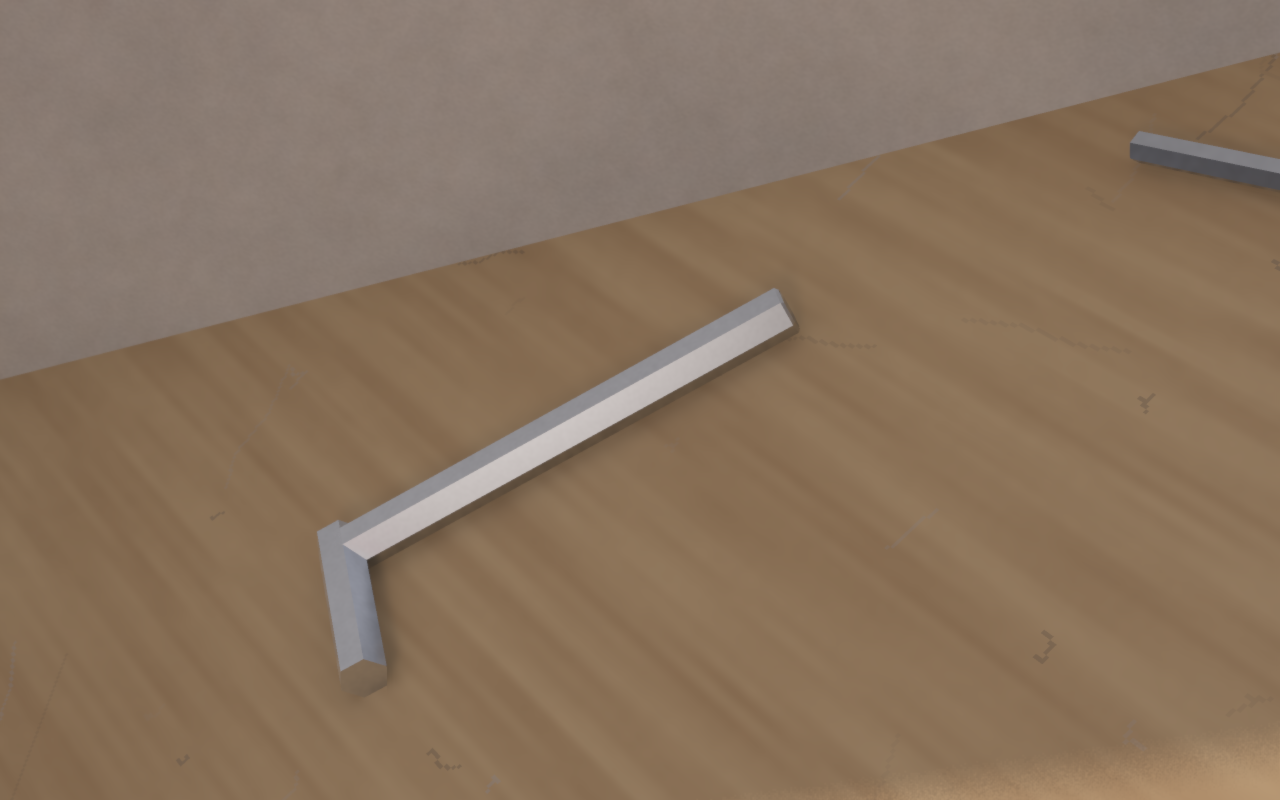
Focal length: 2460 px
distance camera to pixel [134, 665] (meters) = 0.389
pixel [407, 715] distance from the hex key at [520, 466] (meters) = 0.042
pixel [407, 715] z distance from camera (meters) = 0.352
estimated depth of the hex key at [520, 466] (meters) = 0.370
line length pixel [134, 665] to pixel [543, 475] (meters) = 0.074
